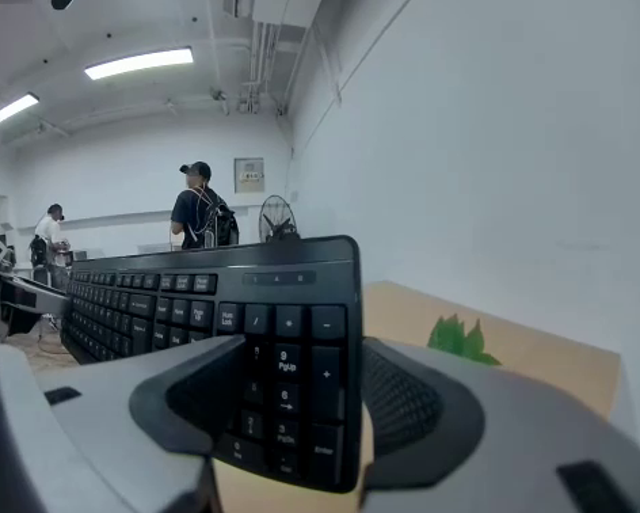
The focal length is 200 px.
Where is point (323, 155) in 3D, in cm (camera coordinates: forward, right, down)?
(173.8, 4.3, -92.0)

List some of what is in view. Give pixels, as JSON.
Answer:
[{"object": "desk", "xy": [502, 354]}]

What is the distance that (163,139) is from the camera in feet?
7.273

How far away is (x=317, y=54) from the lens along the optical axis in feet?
4.755

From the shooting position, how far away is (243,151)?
263.4 centimetres

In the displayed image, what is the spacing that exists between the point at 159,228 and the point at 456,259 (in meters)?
3.353

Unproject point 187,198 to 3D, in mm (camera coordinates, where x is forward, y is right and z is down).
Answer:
(1261, -951, -406)

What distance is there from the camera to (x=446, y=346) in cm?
35.6

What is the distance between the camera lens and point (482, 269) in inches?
23.05

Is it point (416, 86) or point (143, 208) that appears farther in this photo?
point (143, 208)

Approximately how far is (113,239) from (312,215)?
3021 millimetres

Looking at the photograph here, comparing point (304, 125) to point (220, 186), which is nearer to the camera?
point (304, 125)

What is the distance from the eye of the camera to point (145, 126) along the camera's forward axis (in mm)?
2079

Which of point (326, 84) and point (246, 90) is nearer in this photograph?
point (326, 84)

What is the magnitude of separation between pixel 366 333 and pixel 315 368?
0.509m

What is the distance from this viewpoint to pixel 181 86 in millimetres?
1810

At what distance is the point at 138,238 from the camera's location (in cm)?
234.8

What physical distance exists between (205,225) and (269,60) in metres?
2.009
